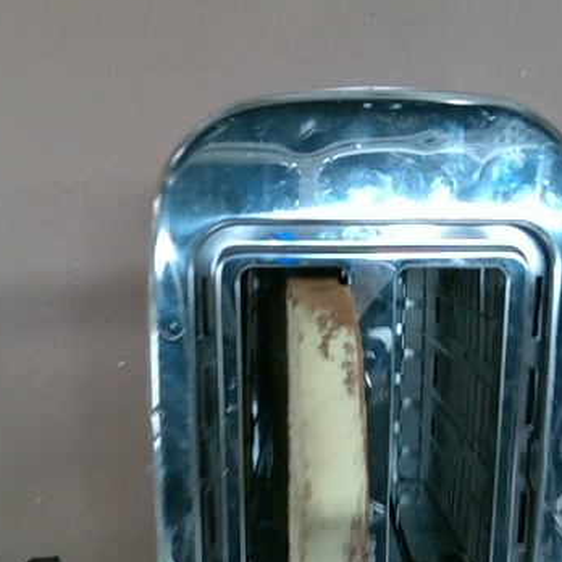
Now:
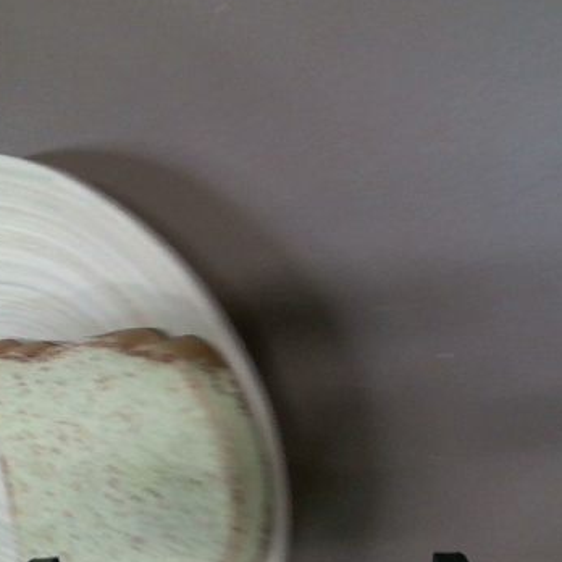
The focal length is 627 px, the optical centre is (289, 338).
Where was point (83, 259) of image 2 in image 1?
out of view
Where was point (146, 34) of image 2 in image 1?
out of view
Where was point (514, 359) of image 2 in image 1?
out of view
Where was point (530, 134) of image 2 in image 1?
[5, 188]
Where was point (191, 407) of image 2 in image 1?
out of view
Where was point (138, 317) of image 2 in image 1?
out of view
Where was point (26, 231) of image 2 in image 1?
out of view
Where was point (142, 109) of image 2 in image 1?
out of view
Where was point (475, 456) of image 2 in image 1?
out of view
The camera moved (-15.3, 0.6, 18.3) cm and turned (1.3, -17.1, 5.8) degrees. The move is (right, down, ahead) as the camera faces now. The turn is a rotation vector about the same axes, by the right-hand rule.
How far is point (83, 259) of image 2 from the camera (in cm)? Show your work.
Same point in image 1: out of view, so can't triangulate
Depth by eye ≈ 26.9 cm
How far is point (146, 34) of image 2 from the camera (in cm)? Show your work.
Same point in image 1: out of view, so can't triangulate
Depth by eye ≈ 27.3 cm
